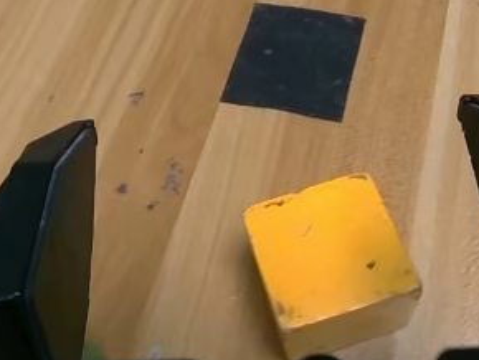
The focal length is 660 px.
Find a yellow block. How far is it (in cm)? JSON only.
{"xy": [341, 281], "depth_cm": 18.7}
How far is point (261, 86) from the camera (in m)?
0.271
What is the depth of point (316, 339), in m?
0.194
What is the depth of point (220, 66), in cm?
28.0
